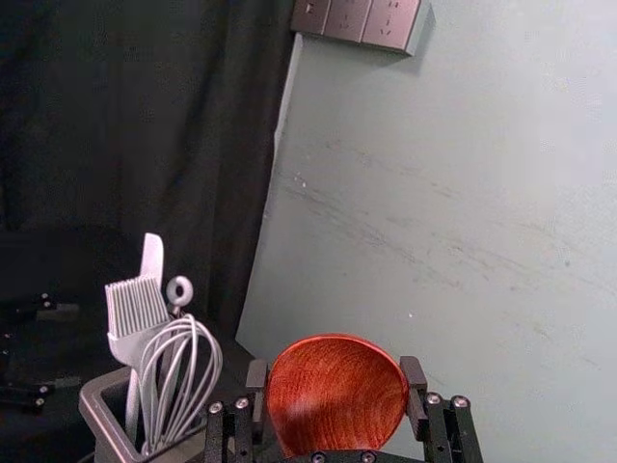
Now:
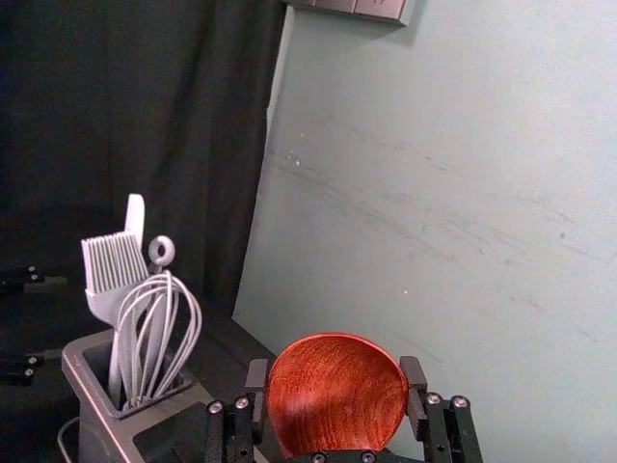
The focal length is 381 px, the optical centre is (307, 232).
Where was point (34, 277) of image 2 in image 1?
[46, 304]
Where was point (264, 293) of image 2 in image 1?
[268, 312]
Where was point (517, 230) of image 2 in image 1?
[522, 257]
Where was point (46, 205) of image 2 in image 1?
[56, 225]
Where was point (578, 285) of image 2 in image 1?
[583, 314]
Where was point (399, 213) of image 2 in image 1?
[405, 237]
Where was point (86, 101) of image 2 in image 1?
[98, 124]
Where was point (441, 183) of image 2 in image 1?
[446, 209]
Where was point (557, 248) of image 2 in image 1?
[562, 277]
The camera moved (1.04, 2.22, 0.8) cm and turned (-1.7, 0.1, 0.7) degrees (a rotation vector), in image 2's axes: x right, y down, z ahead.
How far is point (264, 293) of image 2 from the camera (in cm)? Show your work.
In image 1: (268, 312)
Lens distortion: small
Without the rotation = (268, 312) rotated by (1.7, -0.1, -0.7) degrees = (268, 301)
Shift in y = 301 − 293 = 8 px, too small to triangulate
Estimated depth ≈ 96.2 cm
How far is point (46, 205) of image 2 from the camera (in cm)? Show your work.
In image 1: (56, 225)
Lens distortion: small
Without the rotation = (56, 225) rotated by (1.7, -0.1, -0.7) degrees = (55, 217)
Shift in y = 217 − 205 = 12 px
Pixels from centre = 217 − 232 = -15 px
Depth = (focal length × move down − pixels from centre × move ahead) / shift = (381 × 2.22 − (-15) × 0.8) / 12 = (845.82 − (-12)) / 12 = 857.82 / 12 = 71.5 cm
